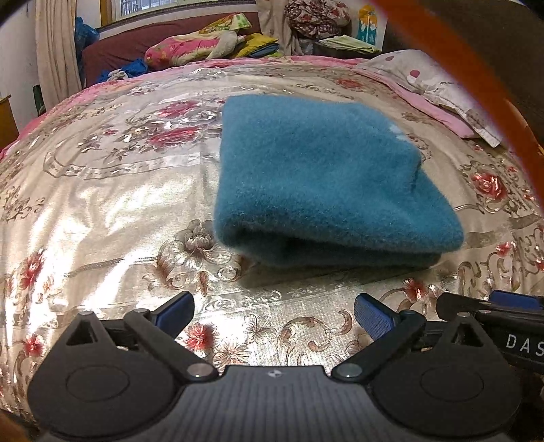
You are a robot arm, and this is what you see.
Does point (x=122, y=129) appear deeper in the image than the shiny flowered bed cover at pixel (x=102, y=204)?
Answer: yes
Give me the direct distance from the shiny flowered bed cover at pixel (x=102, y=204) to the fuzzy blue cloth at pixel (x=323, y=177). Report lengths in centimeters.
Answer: 25.1
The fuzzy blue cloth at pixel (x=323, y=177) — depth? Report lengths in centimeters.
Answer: 19.3
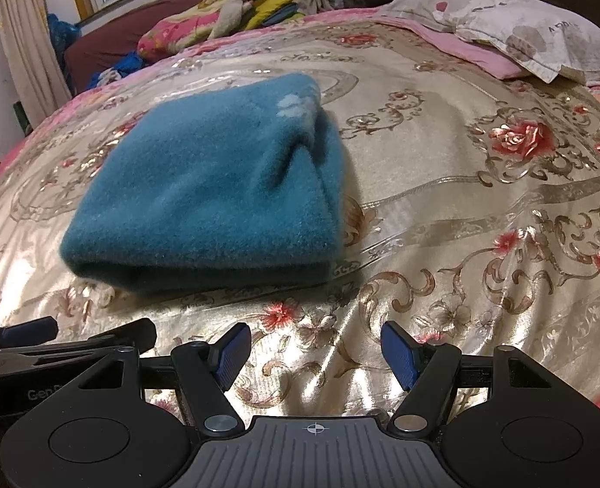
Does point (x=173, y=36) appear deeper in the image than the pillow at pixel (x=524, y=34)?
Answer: yes
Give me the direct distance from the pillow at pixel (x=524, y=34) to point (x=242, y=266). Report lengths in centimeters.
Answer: 59.5
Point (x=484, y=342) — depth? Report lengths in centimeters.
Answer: 16.5
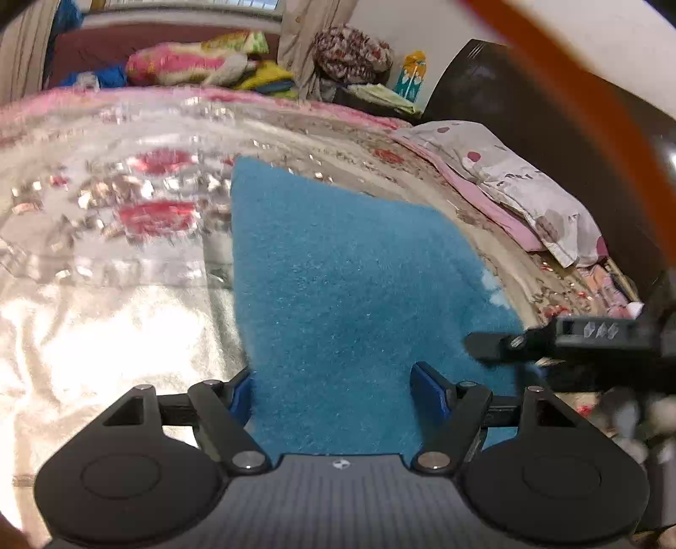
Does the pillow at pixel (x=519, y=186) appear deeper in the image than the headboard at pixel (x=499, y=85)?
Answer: no
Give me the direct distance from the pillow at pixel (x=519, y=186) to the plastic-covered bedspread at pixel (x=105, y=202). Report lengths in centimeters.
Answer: 84.1
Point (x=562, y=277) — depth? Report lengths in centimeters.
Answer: 55.6
